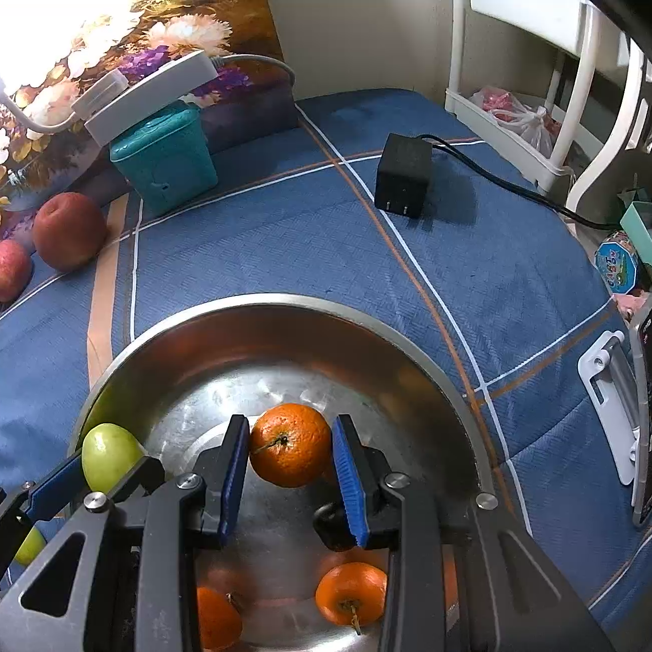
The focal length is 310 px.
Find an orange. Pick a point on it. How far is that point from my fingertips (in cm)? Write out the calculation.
Where the fingertips would meet: at (289, 429), depth ≈ 12.9 cm
Orange: at (291, 444), depth ≈ 11.4 cm
Forward = object depth - fingertip depth = 11.4 - 12.9 = -1.5 cm
Right of the fingertips ≈ 0.1 cm
Down from the fingertips ≈ 0.2 cm
Distance = √(forward² + right² + down²) = √((-1.5)² + 0.1² + 0.2²) = 1.5 cm
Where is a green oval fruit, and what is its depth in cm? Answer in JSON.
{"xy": [107, 456], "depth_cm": 12.5}
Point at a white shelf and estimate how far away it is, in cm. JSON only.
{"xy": [509, 136], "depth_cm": 23.7}
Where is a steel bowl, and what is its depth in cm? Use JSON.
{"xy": [288, 301], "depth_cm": 15.5}
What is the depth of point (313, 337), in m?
0.160
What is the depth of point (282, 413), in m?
0.122
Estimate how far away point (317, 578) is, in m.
0.129
